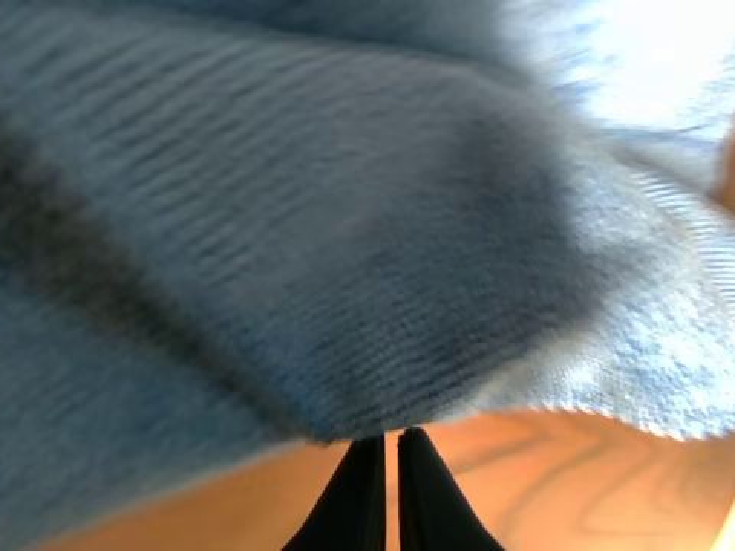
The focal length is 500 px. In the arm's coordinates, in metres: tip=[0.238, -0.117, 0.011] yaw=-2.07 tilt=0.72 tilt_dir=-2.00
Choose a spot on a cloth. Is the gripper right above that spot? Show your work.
Cloth: at (282, 222)
Going straight down, the gripper lands at: (334, 415)
Error right in the picture ≈ -0.005 m
Error up in the picture ≈ 0.042 m
Picture right, in the arm's axes = (cos(yaw), sin(yaw)) = (cos(-2.07), sin(-2.07)) = (-0.479, -0.878)
Picture up, in the arm's axes = (-sin(yaw), cos(yaw)) = (0.878, -0.479)
Move = error right · picture right + error up · picture up = -0.005 · (-0.479, -0.878) + 0.042 · (0.878, -0.479) = (0.039, -0.016) m
Target = tip + move = (0.238, -0.117) + (0.039, -0.016) = (0.277, -0.133) m
Distance to move = √(0.039² + (-0.016)²) = 0.042 m
Lined up (within 0.02 m)? 0.042 ≥ 0.02, so no
